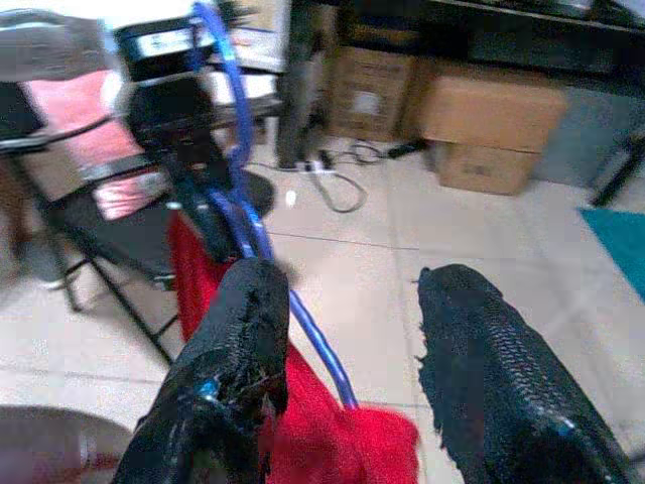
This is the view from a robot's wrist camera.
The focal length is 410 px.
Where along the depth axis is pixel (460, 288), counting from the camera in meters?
0.084 m
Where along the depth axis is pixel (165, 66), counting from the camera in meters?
0.236 m
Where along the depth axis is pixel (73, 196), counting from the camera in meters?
0.910 m
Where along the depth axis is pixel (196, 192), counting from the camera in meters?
0.243 m
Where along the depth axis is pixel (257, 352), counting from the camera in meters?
0.064 m
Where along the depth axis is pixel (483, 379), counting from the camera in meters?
0.066 m
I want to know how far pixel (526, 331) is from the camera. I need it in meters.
0.070 m
